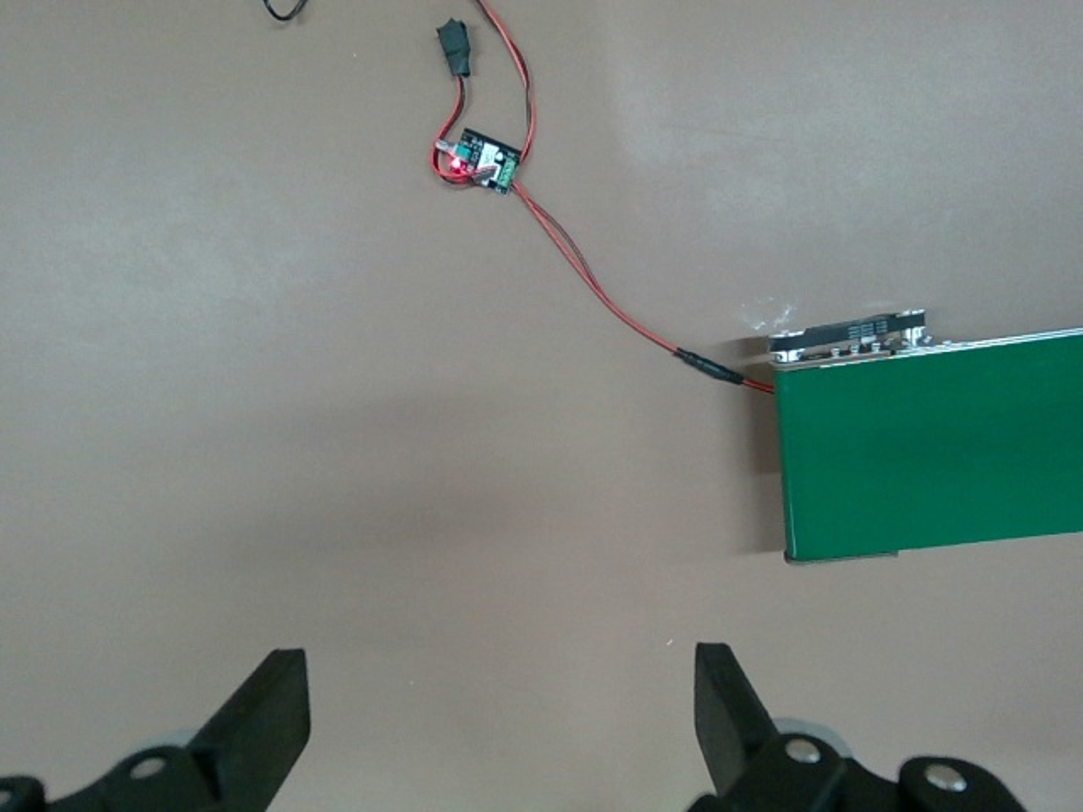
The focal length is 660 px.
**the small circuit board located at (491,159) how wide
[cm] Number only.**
3.2

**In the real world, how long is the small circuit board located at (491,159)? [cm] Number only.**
5.2

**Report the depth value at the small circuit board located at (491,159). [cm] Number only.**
51.4

